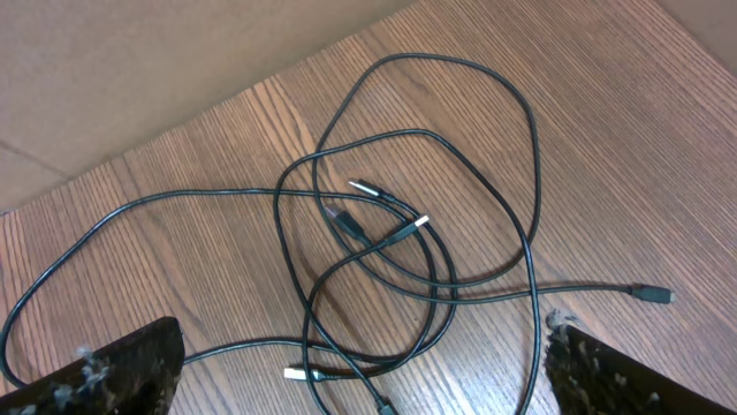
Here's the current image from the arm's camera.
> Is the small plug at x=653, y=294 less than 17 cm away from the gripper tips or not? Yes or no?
no
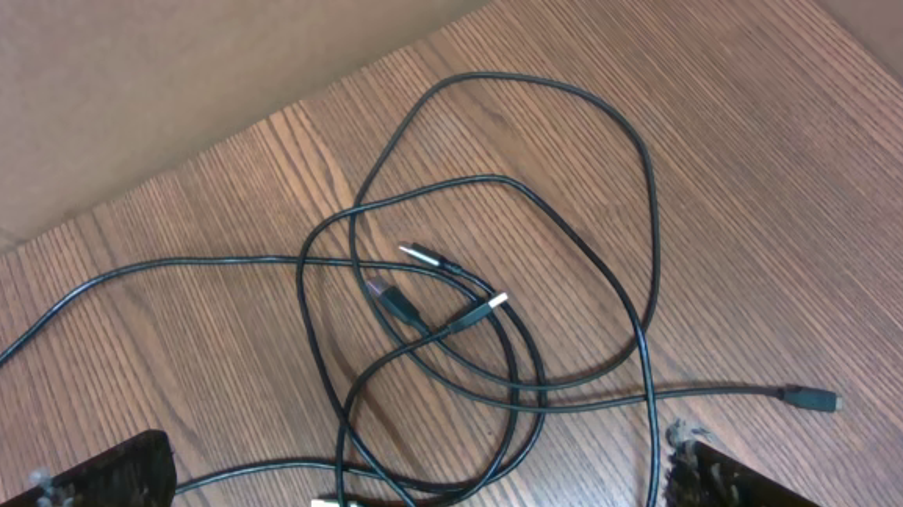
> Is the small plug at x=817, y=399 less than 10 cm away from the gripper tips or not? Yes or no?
no
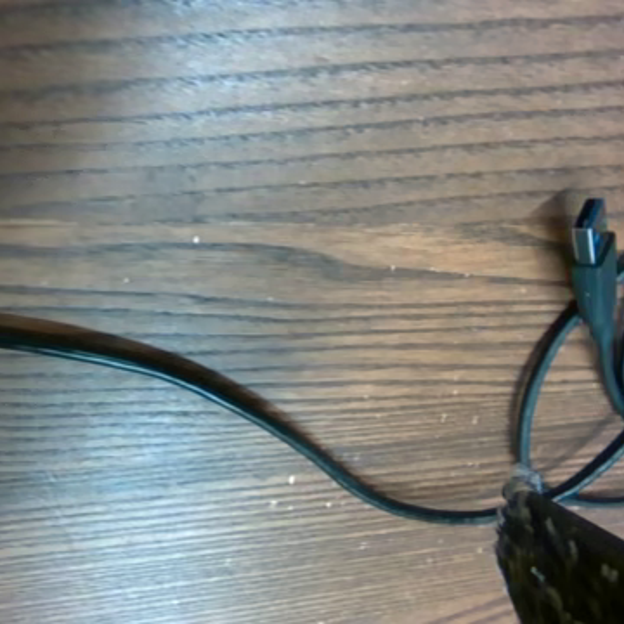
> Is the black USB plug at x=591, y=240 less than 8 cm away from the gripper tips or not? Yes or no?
no
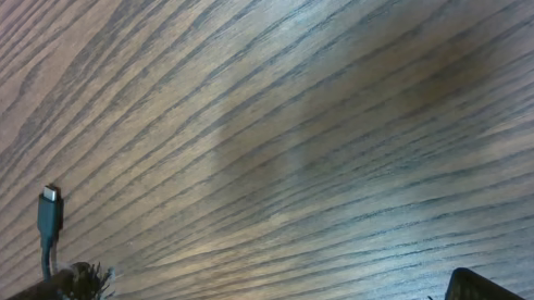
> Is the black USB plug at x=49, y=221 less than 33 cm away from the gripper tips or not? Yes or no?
yes
